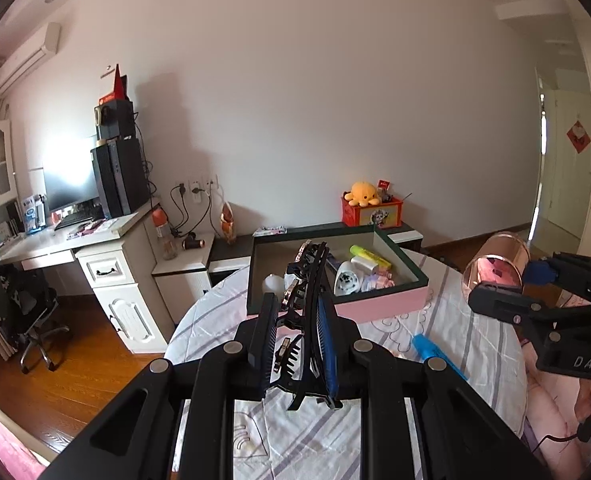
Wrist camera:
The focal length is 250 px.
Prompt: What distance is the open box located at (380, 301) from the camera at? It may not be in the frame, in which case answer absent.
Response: 0.340 m

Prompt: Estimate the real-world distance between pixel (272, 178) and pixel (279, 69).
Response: 0.652 m

